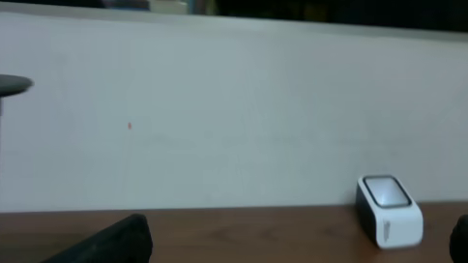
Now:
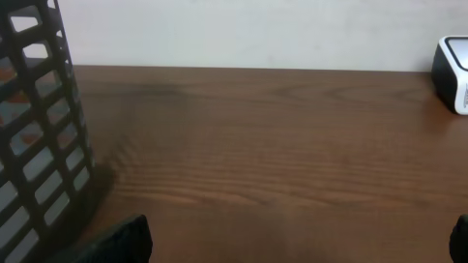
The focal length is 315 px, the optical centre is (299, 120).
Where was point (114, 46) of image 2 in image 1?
[42, 191]
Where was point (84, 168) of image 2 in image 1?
out of view
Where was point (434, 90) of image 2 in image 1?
[359, 223]
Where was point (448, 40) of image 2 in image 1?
[365, 179]
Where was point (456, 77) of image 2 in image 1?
[374, 214]
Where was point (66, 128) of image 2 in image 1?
out of view
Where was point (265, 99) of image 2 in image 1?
[200, 243]
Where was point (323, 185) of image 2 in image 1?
out of view
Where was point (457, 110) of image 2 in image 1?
[380, 245]
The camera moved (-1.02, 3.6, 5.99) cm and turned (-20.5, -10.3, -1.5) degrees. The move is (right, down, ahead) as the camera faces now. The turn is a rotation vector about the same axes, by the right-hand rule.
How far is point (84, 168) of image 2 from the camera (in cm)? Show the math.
Match in image 1: out of view, so can't triangulate
Depth ≈ 27.7 cm
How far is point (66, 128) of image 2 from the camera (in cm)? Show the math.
Match in image 1: out of view, so can't triangulate
Depth ≈ 25.4 cm
